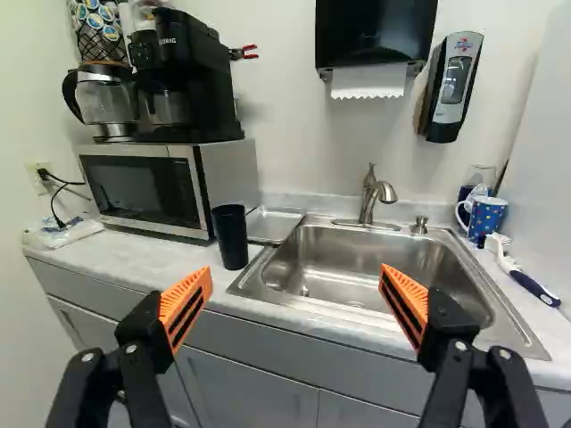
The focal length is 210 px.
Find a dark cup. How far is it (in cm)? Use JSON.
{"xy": [228, 218], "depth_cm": 52.1}
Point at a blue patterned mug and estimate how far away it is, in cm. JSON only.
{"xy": [488, 209], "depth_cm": 64.2}
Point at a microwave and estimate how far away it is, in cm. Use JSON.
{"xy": [155, 187], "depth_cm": 66.4}
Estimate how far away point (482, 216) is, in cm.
65.8
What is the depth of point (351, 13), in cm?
51.9
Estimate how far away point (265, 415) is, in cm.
61.0
